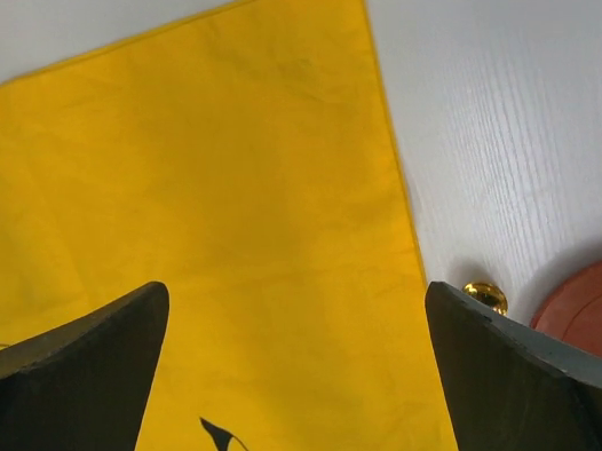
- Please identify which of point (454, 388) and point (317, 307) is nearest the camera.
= point (454, 388)
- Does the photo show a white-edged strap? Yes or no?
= No.
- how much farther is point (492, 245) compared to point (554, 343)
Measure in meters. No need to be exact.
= 0.22
